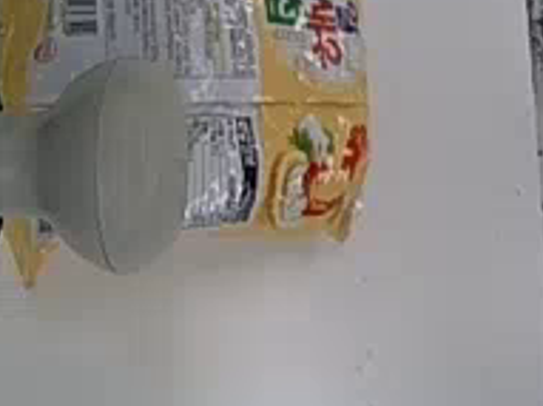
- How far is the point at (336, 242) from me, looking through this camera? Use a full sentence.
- The distance from the camera to the point at (336, 242) is 43.3 centimeters.
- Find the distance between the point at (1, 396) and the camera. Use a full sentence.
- Along the camera's viewing axis, the point at (1, 396) is 30.1 centimeters out.
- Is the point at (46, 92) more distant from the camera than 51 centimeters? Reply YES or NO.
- NO.
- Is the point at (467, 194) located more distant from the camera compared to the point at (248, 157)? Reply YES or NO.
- YES.
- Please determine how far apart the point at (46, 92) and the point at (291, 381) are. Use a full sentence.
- The vector from the point at (46, 92) to the point at (291, 381) has a length of 24.5 centimeters.
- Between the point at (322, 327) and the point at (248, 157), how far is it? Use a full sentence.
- The point at (322, 327) lies at a distance from the point at (248, 157) of about 16.3 centimeters.
